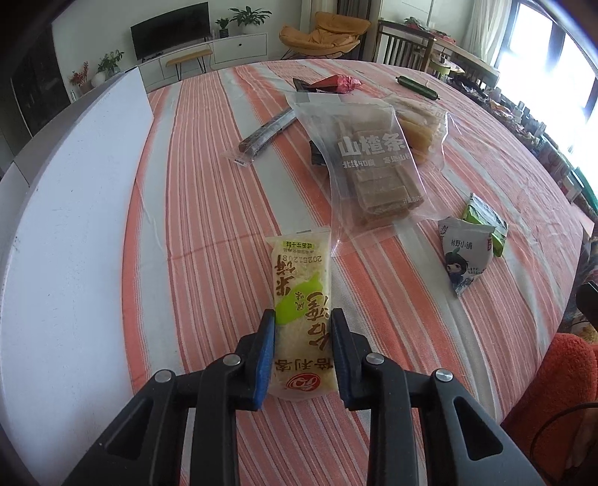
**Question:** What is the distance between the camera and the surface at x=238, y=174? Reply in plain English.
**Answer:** The depth is 7.4 inches.

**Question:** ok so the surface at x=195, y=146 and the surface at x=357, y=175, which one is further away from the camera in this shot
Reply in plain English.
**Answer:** The surface at x=195, y=146, by depth.

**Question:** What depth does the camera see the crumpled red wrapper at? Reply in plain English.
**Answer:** Maybe 9.8 inches.

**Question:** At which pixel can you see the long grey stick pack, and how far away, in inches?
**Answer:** x=269, y=133, 7.9 inches

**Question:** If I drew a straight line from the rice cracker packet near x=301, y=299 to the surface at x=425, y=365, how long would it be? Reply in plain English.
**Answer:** Around 3.6 inches, point to point.

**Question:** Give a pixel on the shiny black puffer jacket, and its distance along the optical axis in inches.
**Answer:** No shiny black puffer jacket in view, so I can't say.

